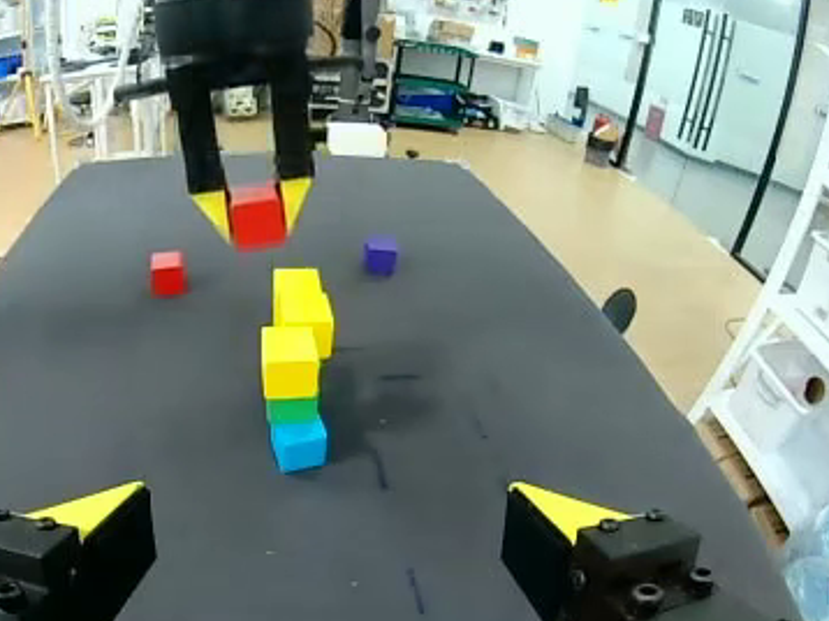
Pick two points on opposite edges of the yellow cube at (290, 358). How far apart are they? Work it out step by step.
True span ≈ 4.0 cm
Endpoints: (290, 327), (290, 397)
Apparent span = 397 - 327 = 70 px
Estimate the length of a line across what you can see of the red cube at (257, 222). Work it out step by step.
True span ≈ 3.6 cm
Endpoints: (253, 187), (260, 246)
Apparent span = √((260 - 253)² + (246 - 187)²) = 59 px
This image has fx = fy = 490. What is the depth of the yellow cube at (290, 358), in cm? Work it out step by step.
Distance = focal length · true span / apparent span = 490 · 4.0 / 70 = 28.0 cm
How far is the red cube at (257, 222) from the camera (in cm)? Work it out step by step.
Distance = focal length · true span / apparent span = 490 · 3.6 / 59 = 29.9 cm
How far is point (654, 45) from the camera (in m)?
3.238
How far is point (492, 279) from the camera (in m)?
0.528
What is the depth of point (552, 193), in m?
3.002
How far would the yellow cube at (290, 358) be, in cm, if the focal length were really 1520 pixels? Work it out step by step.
Distance = focal length · true span / apparent span = 1520 · 4.0 / 70 = 86.9 cm
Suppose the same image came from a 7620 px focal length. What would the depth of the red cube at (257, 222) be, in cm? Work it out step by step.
Distance = focal length · true span / apparent span = 7620 · 3.6 / 59 = 464.9 cm
